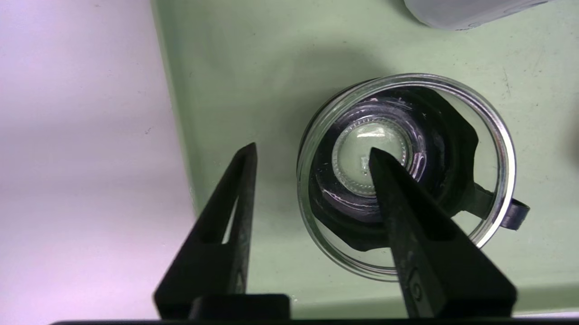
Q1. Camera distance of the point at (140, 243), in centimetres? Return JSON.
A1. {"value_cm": 16.6}

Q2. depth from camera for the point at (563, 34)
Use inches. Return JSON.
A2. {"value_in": 5.3}

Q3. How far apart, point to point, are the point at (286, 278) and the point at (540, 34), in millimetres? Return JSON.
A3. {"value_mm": 176}

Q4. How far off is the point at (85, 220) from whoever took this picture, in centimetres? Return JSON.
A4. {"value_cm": 16.3}

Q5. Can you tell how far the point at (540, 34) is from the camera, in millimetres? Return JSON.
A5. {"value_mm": 134}

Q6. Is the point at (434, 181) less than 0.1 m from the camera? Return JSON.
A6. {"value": false}

